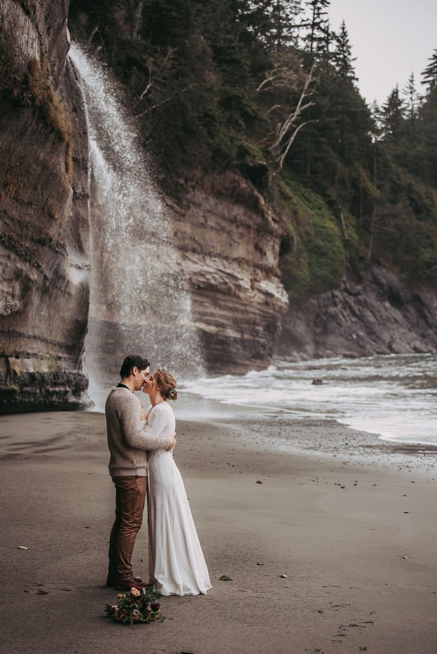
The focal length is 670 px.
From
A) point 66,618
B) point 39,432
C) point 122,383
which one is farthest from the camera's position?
point 39,432

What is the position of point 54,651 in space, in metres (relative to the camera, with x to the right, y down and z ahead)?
(-0.83, 1.64, 3.36)

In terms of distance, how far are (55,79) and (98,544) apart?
1099 cm

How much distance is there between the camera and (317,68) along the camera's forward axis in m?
63.7

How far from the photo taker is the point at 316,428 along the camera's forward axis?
13.8m

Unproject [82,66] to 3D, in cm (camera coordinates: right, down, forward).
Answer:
(-560, -1073, 2744)

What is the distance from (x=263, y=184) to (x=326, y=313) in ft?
68.8

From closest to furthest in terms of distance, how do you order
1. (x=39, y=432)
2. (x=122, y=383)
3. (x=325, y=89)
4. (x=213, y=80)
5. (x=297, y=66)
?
(x=122, y=383), (x=39, y=432), (x=213, y=80), (x=297, y=66), (x=325, y=89)

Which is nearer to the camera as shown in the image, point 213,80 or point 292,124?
point 213,80

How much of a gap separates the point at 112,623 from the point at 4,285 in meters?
9.16

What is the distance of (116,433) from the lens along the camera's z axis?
14.6 feet

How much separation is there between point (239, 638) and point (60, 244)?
1147 centimetres

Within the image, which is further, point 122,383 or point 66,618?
point 122,383

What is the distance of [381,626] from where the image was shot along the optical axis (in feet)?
12.6

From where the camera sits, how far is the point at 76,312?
49.9ft

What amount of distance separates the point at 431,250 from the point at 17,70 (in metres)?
63.2

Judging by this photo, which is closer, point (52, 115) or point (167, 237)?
point (52, 115)

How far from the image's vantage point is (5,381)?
1292cm

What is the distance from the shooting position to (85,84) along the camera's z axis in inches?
1054

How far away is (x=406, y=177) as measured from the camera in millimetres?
75812

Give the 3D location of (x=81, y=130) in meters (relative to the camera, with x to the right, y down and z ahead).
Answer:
(-3.29, -4.73, 16.00)

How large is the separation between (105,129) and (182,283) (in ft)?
24.3

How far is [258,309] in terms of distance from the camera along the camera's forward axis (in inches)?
1393
